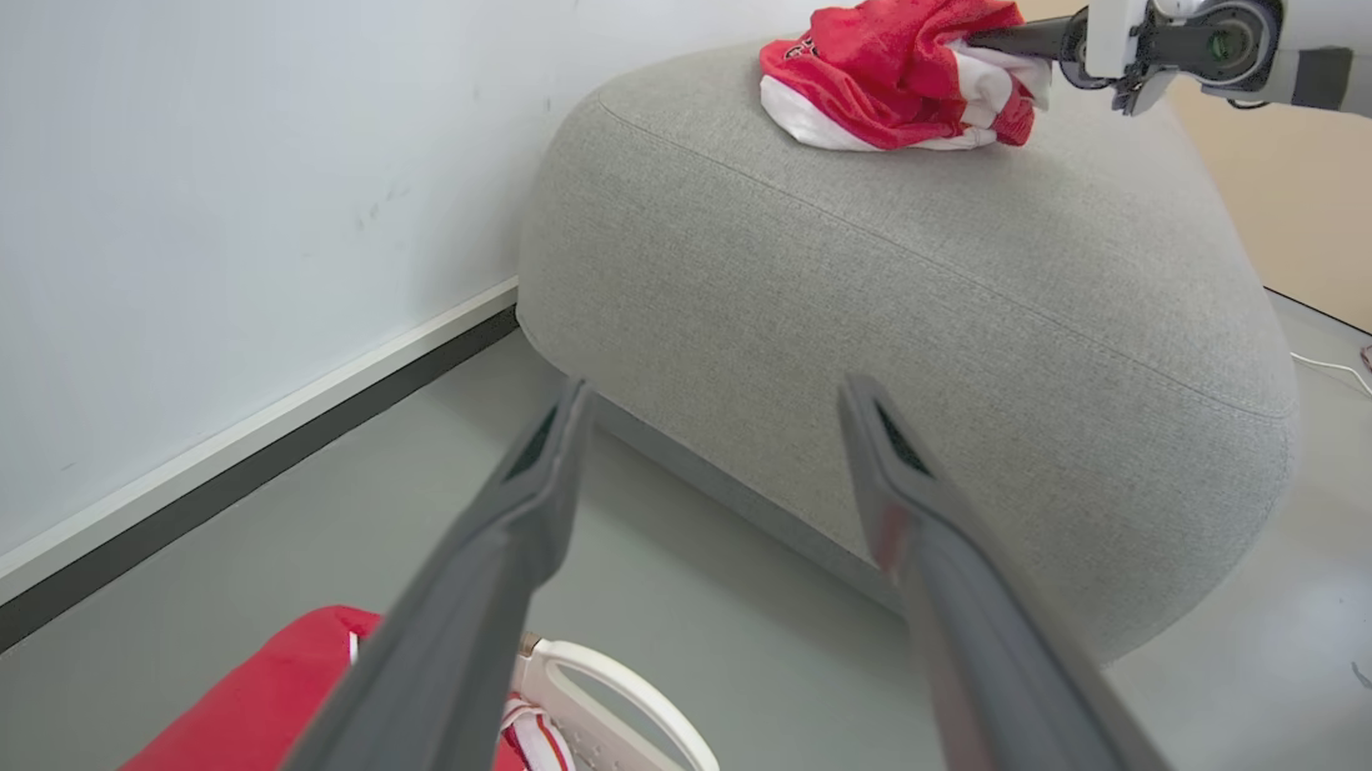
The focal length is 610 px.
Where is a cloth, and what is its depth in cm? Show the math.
Pixel: (880, 81)
Endpoints: (762, 71), (1050, 67)
Span in the image = √((1050 − 762)² + (71 − 67)²) = 288 px
True span ≈ 18.8 cm
Depth = focal length × true span / span in the image = 610 × 18.8 / 288 = 39.8 cm
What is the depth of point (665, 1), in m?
0.68
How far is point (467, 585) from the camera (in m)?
0.07
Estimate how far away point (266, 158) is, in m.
0.39
